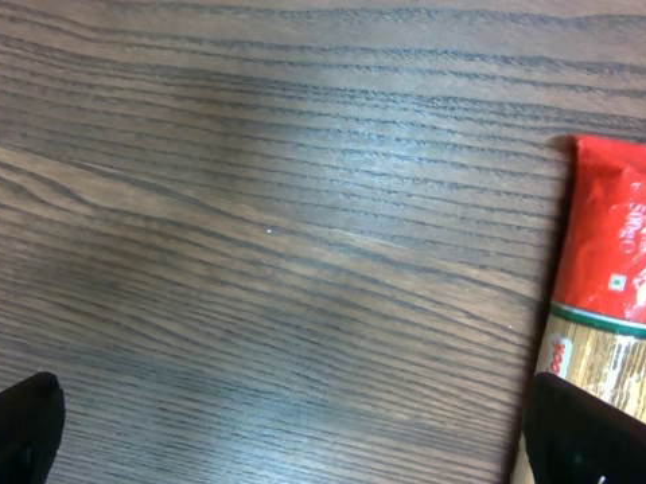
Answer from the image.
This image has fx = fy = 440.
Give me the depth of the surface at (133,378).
about 17.5 centimetres
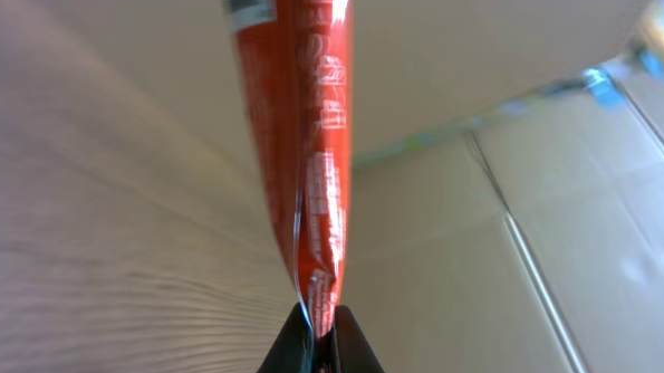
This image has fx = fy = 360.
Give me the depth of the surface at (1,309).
about 21.6 centimetres
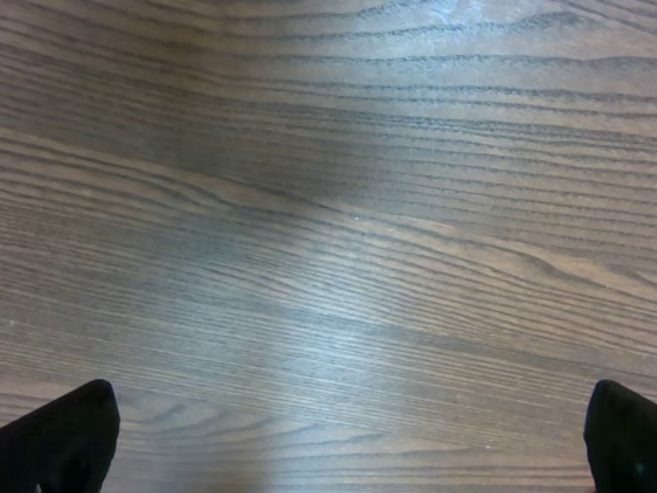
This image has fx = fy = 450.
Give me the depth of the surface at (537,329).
about 28.3 centimetres
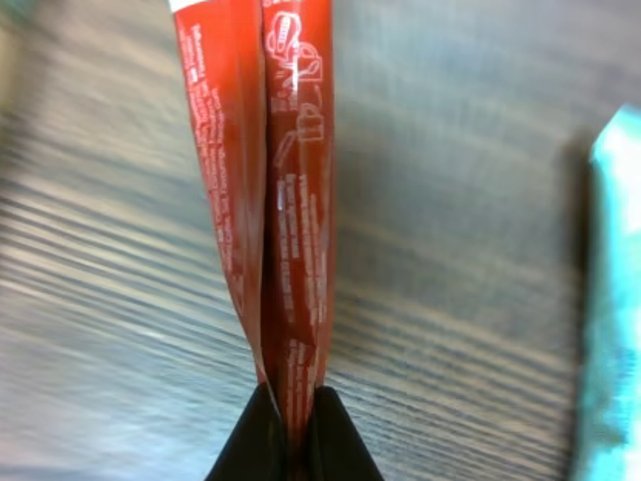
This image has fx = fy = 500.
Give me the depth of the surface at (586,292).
about 13.3 centimetres
